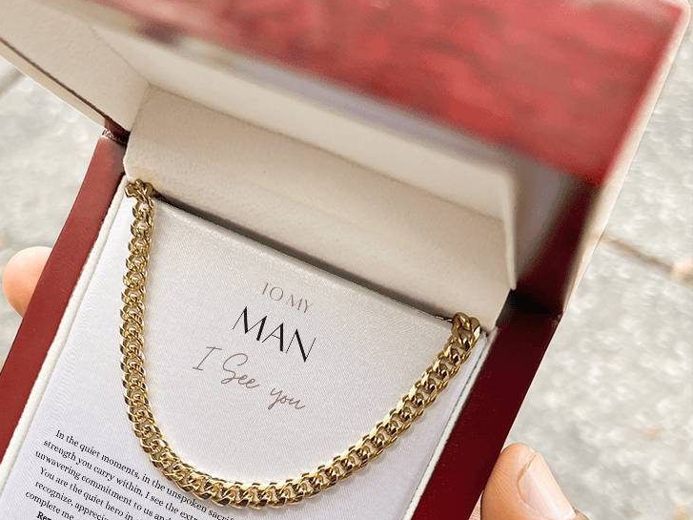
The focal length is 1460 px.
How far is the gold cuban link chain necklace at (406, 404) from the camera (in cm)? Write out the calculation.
Opposite edges: (126, 185), (484, 332)
True size ≈ 8.1 cm
Size in pixels = √((484 - 126)² + (332 - 185)²) = 387 px
Distance from the camera = focal length × true size / size in pixels = 1460 × 8.1 / 387 = 30.6 cm
